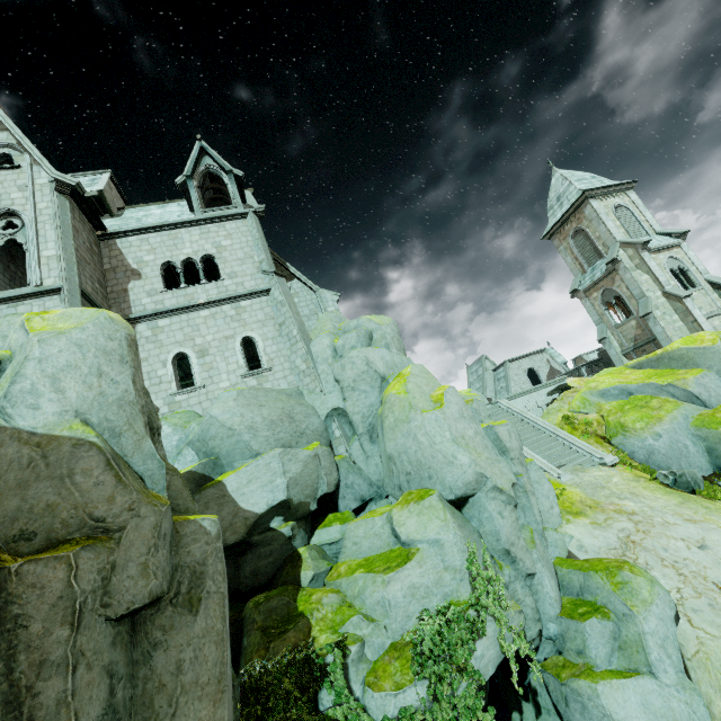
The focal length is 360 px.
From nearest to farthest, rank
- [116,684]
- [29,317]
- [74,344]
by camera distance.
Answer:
[116,684], [74,344], [29,317]

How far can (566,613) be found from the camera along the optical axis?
10.4 metres

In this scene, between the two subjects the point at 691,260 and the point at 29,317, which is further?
the point at 691,260

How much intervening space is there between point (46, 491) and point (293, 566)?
7.83m

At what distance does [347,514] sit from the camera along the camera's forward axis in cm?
1318

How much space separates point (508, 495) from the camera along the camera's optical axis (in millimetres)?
10703

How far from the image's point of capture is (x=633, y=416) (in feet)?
61.1

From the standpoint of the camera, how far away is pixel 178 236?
19281 millimetres

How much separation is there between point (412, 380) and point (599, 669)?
9.34 meters

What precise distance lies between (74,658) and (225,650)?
7.46 ft

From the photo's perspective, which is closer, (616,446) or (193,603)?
(193,603)

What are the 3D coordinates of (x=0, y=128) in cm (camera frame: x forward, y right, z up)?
(1633, -1630, 1049)

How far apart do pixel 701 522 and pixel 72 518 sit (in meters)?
17.4

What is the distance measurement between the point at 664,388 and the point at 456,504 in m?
15.8

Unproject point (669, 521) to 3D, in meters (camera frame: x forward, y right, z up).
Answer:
(12.39, 10.63, -5.52)

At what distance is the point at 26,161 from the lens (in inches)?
625

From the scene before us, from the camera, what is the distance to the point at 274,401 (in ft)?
47.5

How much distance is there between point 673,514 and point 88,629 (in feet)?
54.9

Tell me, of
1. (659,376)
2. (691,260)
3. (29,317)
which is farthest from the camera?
(691,260)

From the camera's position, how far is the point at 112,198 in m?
23.5

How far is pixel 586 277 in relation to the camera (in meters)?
31.1

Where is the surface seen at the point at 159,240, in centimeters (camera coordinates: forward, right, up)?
(1900, -1060, 632)

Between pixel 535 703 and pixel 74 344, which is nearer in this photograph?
pixel 74 344
